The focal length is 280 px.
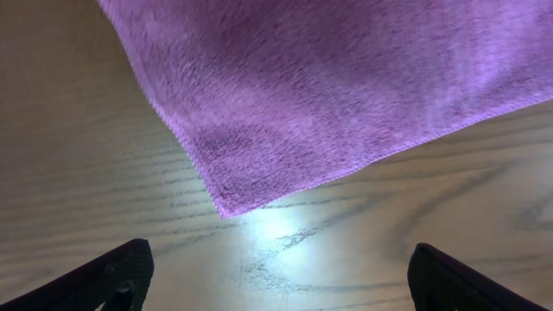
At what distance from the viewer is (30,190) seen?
0.165 metres

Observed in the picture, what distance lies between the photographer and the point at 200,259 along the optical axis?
0.615ft

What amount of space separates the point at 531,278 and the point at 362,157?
0.176m

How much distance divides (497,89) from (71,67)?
0.232 meters

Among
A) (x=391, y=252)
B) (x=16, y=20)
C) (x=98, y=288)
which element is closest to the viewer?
(x=98, y=288)

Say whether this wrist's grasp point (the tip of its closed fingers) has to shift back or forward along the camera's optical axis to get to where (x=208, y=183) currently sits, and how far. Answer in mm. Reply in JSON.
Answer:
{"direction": "forward", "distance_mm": 68}

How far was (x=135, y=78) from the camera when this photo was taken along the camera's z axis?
0.148m

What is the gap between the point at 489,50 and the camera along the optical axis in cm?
15.0

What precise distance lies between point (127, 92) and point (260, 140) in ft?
0.250

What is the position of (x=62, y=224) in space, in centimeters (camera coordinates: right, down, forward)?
(-13.5, 4.2, 17.3)

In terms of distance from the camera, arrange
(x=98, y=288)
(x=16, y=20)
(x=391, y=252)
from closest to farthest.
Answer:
(x=98, y=288) < (x=16, y=20) < (x=391, y=252)

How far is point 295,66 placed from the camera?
14.5 centimetres

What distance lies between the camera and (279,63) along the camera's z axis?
14.4cm

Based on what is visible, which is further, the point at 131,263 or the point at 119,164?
the point at 119,164

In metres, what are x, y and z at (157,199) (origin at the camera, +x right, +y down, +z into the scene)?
(-0.074, 0.026, 0.171)

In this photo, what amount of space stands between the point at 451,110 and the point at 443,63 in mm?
27

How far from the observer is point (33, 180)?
0.536ft

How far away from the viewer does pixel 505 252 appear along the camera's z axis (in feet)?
0.659

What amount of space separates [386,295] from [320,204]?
0.309ft

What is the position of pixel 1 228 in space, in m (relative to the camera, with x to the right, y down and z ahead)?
(-0.171, 0.045, 0.172)

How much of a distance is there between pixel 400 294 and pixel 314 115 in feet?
0.508

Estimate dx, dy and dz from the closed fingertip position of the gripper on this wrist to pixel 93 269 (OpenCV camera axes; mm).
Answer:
(-46, -5, -25)

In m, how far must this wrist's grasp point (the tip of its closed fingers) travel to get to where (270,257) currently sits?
0.101

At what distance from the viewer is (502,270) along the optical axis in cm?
20.6

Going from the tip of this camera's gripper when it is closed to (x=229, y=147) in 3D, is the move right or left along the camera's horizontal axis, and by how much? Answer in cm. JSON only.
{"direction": "left", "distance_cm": 2.7}

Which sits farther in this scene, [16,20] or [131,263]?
[16,20]

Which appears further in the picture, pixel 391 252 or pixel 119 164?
pixel 391 252
